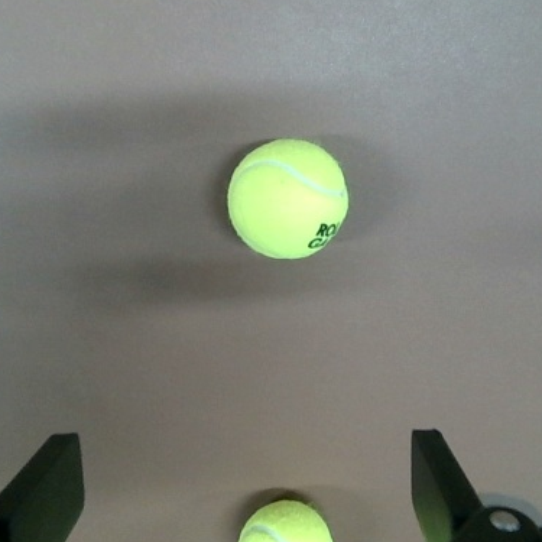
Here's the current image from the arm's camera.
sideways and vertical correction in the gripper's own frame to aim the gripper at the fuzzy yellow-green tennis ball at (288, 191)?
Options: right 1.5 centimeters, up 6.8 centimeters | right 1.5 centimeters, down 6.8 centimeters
right 1.5 centimeters, up 6.8 centimeters
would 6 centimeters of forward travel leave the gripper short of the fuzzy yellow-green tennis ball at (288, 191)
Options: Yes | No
Yes
